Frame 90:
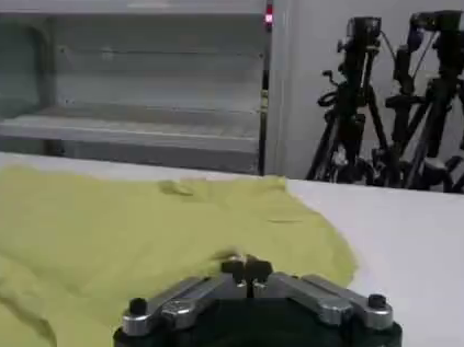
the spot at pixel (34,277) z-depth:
31.1 centimeters
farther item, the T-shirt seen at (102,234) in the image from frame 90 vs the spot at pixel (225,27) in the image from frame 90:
the spot at pixel (225,27) in the image from frame 90
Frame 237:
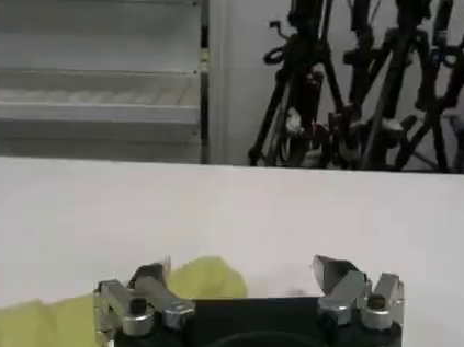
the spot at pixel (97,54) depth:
116.0 centimeters
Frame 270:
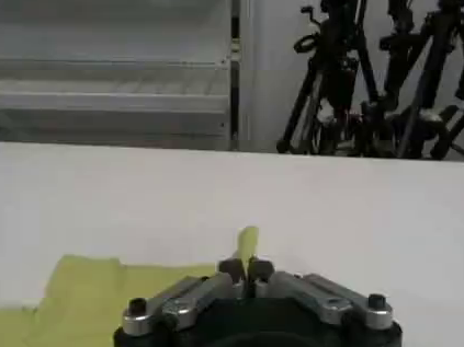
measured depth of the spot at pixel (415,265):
22.4 centimeters
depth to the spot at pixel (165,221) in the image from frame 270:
26.7 centimeters
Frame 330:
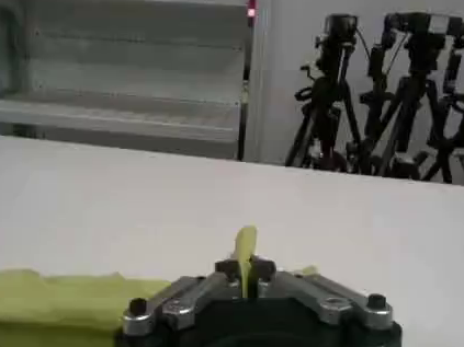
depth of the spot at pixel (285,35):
143.2 centimeters
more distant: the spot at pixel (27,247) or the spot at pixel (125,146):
the spot at pixel (125,146)
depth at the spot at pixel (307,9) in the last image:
140.5 centimeters
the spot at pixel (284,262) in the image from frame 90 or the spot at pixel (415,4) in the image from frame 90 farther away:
the spot at pixel (415,4) in the image from frame 90
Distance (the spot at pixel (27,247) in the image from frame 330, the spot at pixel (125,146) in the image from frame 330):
117.9 centimeters
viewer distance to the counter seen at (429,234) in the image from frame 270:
25.2 centimeters
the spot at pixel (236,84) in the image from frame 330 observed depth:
136.9 centimeters
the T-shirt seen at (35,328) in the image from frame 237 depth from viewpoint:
19.8 centimeters
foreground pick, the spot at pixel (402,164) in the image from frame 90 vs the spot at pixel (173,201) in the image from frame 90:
the spot at pixel (173,201) in the image from frame 90
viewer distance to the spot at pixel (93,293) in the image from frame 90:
29.9 centimeters
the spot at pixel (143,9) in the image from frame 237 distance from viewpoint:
110.7 centimeters
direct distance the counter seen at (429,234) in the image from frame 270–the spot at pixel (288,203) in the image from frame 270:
10.3 centimeters
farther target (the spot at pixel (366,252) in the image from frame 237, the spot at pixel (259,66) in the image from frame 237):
the spot at pixel (259,66) in the image from frame 237
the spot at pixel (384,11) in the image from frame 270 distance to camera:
114.5 centimeters
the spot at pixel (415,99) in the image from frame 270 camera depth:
92.0 centimeters
